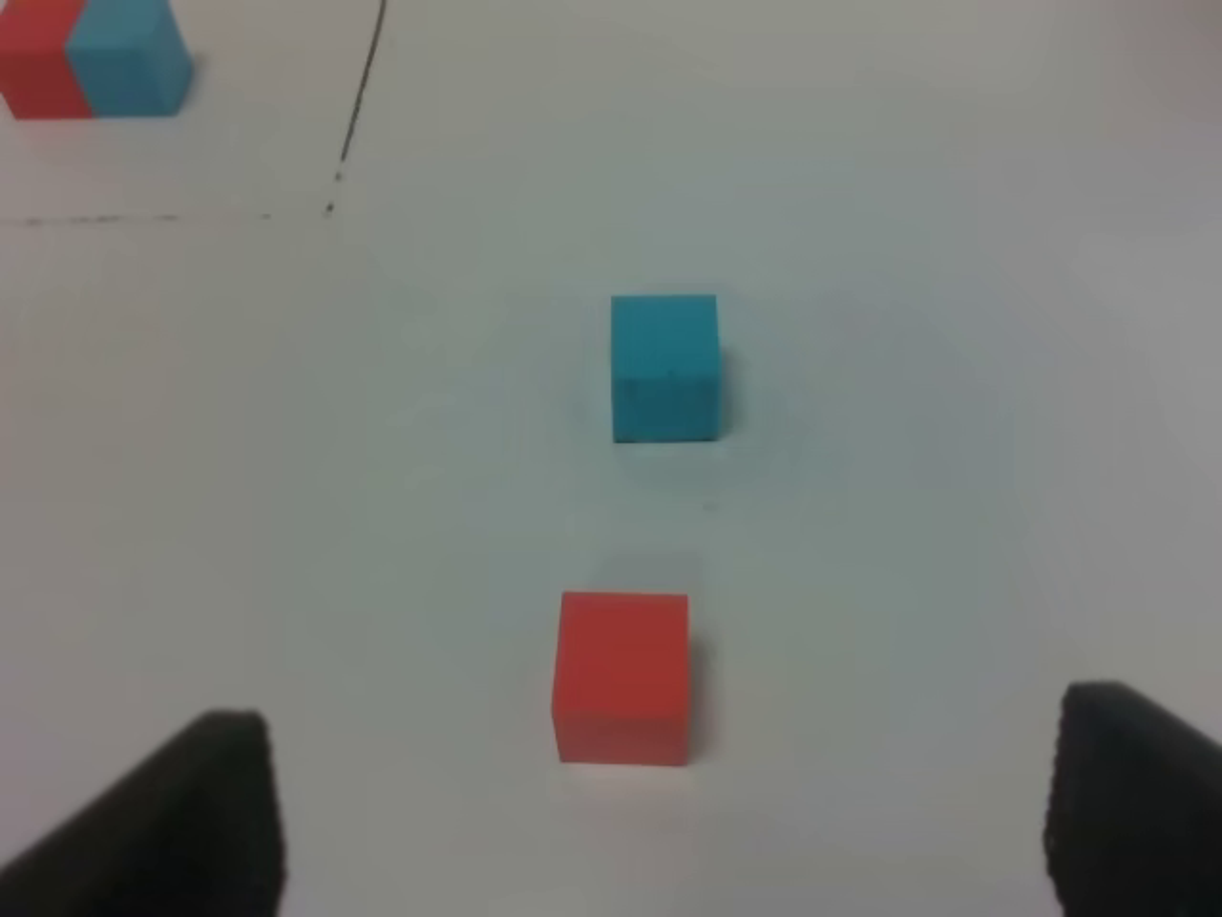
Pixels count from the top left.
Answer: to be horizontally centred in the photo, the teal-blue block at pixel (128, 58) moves right.
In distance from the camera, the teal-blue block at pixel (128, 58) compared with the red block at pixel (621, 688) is farther.
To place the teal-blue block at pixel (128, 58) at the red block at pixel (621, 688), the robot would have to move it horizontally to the right in the image.
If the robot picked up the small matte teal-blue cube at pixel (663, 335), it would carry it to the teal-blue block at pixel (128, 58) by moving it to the left in the frame.
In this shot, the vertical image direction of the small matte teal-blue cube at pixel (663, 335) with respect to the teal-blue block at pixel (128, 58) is down.
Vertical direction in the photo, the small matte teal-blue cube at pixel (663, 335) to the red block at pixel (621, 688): down.
